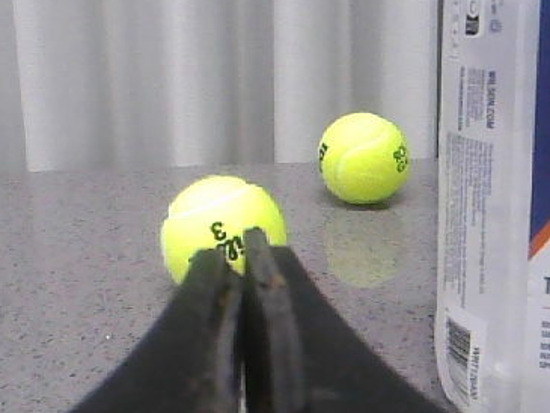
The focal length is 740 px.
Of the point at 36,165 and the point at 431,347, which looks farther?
the point at 36,165

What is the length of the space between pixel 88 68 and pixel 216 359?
2.024 feet

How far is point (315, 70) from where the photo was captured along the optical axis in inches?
26.10

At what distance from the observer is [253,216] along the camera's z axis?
38.6cm

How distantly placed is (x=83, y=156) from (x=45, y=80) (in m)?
0.080

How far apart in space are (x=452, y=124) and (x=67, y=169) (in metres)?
0.489

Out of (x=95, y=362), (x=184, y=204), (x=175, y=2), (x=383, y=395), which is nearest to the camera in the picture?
(x=383, y=395)

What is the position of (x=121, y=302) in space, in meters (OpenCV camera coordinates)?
(-0.085, 0.053, 0.414)

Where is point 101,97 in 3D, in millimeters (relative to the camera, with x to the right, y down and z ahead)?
(-162, -102, 678)

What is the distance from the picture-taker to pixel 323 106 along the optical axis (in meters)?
0.678

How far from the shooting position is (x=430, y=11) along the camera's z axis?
25.31 inches

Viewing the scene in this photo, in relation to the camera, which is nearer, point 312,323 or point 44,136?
point 312,323

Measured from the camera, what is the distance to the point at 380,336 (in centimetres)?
37.4

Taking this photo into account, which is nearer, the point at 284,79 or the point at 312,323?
the point at 312,323

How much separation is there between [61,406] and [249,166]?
1.245ft

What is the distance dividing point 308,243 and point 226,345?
397 millimetres

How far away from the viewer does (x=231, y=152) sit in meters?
0.697

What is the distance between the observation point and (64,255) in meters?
0.480

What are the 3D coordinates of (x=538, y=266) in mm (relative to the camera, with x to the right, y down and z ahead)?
(88, 19, 258)

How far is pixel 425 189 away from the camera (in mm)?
598

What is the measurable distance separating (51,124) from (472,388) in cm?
48.6

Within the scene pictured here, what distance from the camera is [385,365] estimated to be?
0.083 m

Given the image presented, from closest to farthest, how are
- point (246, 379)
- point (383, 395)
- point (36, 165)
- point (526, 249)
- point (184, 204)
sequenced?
point (383, 395), point (246, 379), point (526, 249), point (184, 204), point (36, 165)
